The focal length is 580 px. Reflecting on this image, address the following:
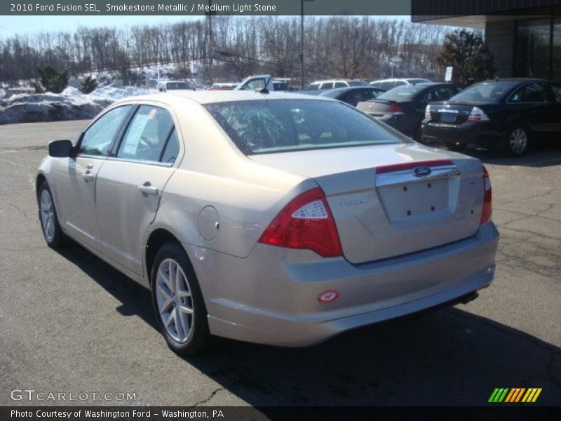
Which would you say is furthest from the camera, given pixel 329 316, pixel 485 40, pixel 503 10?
pixel 485 40

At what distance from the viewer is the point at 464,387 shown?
3.26 m

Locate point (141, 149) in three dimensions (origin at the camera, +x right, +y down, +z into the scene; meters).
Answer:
(-1.02, -0.45, 4.26)

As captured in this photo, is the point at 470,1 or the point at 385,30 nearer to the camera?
the point at 470,1

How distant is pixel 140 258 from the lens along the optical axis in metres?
3.99

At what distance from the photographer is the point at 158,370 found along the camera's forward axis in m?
3.50

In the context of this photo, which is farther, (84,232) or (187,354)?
(84,232)

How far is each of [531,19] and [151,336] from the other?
58.5ft

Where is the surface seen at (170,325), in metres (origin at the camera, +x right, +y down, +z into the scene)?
(-0.71, 0.74, 3.74)

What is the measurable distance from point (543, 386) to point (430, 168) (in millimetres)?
1378

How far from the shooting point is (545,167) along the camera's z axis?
10086mm

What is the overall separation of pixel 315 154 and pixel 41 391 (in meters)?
2.09

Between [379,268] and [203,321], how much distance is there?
1.09 meters

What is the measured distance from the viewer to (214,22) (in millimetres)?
59281

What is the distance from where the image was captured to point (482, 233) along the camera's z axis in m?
3.63

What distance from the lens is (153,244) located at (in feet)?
12.6

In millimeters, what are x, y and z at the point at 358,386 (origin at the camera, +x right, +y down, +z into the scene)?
(445, 1004, 3297)

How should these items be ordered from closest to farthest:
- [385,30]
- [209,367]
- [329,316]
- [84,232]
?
[329,316] → [209,367] → [84,232] → [385,30]

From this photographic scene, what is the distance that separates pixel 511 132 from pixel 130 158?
8668mm

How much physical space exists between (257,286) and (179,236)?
685 millimetres

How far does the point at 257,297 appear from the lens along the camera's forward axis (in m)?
3.02

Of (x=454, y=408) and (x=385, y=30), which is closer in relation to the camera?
(x=454, y=408)

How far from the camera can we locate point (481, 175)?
364cm
